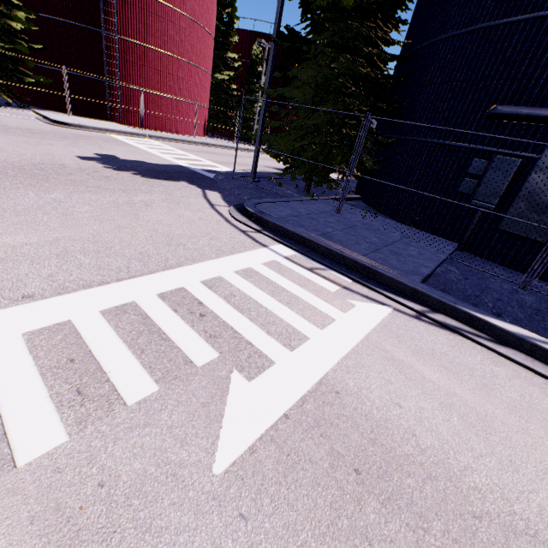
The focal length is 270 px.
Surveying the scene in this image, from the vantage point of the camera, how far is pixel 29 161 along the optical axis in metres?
8.31

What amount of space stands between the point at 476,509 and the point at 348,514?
1.09 meters

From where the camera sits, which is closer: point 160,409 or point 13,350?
point 160,409

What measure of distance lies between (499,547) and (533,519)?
500 millimetres

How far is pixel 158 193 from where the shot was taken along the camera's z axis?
26.4ft

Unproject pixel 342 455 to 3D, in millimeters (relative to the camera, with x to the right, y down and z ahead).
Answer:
(576, 1541, 2320)

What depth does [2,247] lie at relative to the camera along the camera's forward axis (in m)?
4.02

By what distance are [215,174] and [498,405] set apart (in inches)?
492

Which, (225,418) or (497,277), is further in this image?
(497,277)

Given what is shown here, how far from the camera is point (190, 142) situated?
2233cm

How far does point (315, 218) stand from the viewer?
26.6ft

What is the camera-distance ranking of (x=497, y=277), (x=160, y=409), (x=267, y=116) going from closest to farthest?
(x=160, y=409) → (x=497, y=277) → (x=267, y=116)

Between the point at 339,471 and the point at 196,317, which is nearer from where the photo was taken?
the point at 339,471

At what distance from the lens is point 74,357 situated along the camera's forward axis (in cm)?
264

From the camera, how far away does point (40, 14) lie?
64.2 ft

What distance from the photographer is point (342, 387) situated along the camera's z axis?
2.98 metres

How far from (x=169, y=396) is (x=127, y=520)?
2.93ft

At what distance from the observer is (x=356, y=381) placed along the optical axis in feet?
10.2

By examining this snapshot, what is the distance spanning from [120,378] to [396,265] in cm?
542

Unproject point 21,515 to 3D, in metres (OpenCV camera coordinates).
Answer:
(-1.49, 1.43, 1.62)

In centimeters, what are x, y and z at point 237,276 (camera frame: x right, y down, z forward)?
(-62, 4, 468)

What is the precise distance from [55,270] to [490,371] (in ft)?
20.2

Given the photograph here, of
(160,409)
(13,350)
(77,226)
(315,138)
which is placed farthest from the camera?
(315,138)
